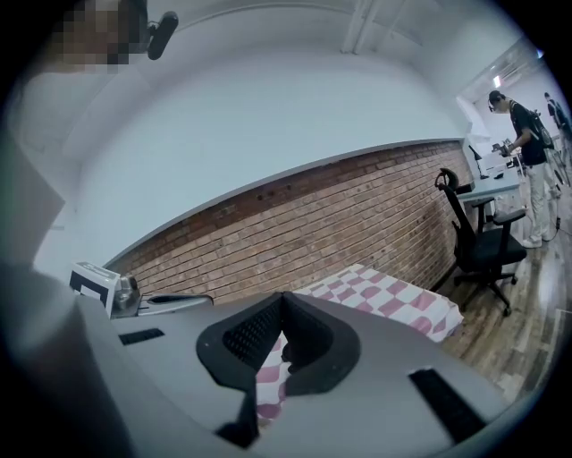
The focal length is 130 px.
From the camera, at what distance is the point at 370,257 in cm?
82.1

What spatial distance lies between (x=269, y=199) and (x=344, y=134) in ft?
2.087

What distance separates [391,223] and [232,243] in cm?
111.2

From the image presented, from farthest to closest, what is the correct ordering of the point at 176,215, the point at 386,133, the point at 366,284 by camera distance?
the point at 386,133 → the point at 176,215 → the point at 366,284

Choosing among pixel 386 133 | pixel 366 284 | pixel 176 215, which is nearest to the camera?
pixel 366 284

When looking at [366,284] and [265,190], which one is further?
[265,190]

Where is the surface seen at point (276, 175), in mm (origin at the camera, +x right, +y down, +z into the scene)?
(-54, -281, 716)

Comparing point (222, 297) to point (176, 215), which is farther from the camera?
point (222, 297)

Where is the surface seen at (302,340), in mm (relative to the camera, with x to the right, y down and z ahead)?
(11, 79, 77)

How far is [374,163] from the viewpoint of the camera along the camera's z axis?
0.861 m

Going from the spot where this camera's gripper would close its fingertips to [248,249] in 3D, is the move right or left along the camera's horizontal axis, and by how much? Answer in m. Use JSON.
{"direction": "left", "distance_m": 0.227}

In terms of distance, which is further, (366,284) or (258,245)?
(258,245)

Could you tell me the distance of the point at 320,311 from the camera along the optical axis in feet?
0.246

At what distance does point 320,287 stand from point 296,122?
39.26 inches

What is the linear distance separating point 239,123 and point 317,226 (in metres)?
0.809

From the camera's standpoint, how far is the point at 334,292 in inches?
23.52

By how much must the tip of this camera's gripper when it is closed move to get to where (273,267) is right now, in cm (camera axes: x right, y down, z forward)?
(-6.9, 19.8, 69.0)

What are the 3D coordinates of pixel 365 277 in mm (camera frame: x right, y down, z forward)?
(399, 256, 596)

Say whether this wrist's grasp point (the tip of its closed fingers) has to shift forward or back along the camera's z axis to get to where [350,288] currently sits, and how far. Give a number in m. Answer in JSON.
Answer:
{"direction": "forward", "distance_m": 0.465}

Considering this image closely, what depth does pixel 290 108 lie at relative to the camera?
2.343 ft

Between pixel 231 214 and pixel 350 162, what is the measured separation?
2.917 ft

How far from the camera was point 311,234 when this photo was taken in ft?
2.676

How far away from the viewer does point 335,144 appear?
0.713 metres

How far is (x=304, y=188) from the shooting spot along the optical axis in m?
0.830

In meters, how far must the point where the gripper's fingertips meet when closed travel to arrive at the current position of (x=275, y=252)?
0.706

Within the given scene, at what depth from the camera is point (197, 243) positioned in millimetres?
787

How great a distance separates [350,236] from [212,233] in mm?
889
